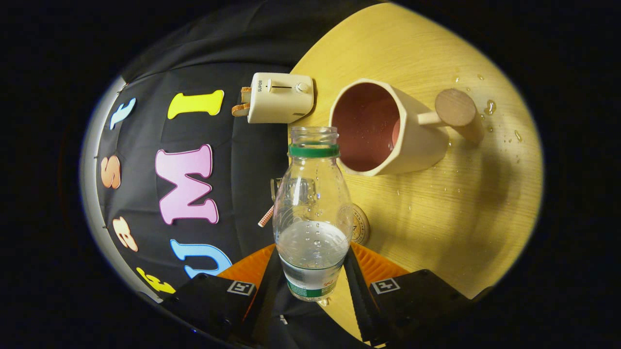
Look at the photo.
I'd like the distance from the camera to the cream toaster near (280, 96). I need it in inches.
Roughly 11.6 in from the viewpoint.

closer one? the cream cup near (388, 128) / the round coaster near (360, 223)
The cream cup is the nearer one.

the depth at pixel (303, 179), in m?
The camera is 0.091 m from pixel (303, 179).

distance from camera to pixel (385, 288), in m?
Pixel (385, 288) sits about 0.059 m away.

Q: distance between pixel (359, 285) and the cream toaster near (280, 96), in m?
0.373 m or so.

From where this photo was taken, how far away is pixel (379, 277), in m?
0.077 m from the camera.

